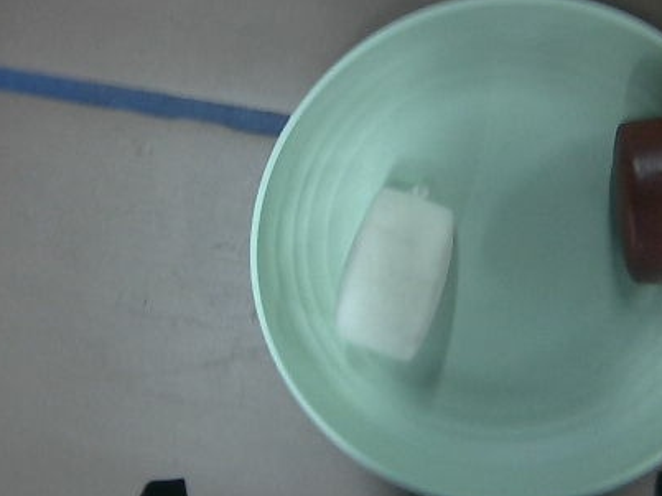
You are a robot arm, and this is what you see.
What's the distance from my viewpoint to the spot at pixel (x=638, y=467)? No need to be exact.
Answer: approx. 31 centimetres
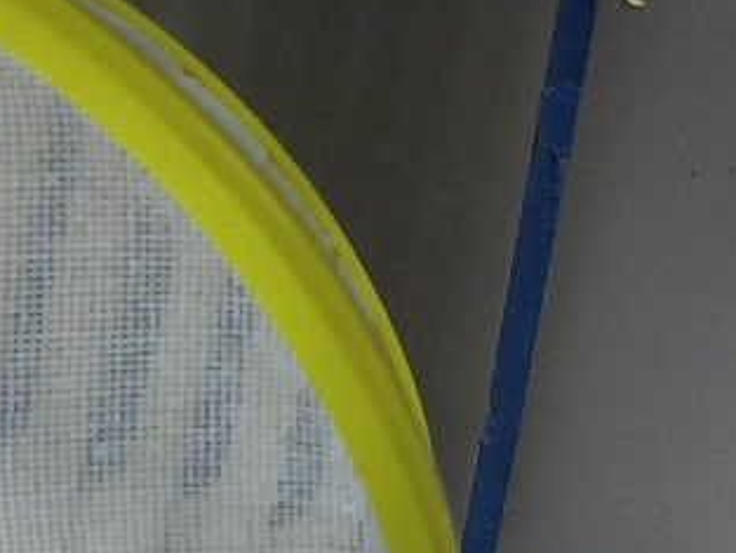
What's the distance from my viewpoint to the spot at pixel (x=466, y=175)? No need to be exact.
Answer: approx. 28 centimetres
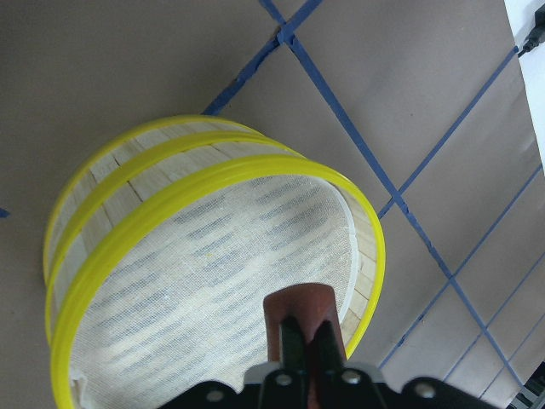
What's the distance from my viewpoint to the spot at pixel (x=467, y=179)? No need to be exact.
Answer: approx. 55 centimetres
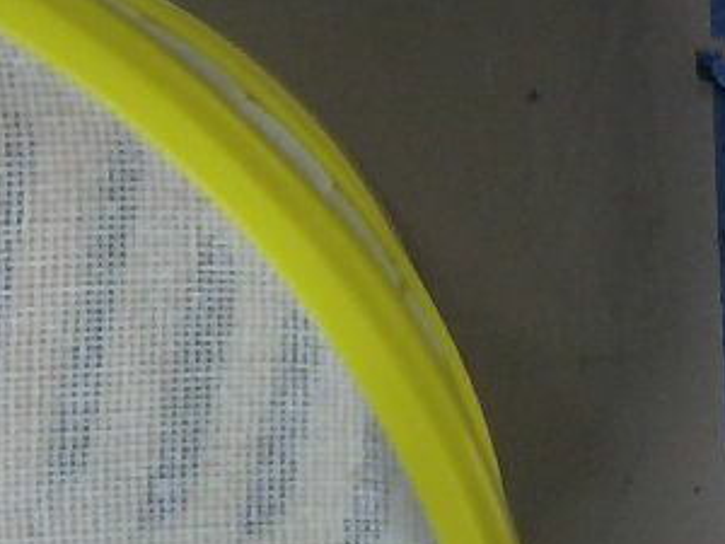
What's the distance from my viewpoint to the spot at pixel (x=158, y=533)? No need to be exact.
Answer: approx. 16 centimetres
